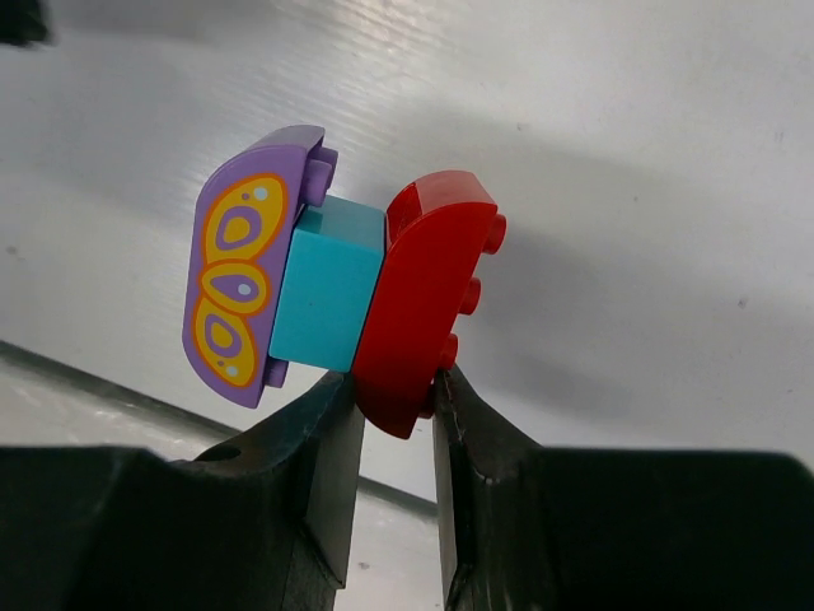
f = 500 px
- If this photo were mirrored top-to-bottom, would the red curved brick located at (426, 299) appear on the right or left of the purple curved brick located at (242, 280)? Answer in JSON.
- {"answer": "right"}
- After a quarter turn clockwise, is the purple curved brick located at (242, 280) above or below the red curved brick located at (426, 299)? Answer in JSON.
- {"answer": "above"}
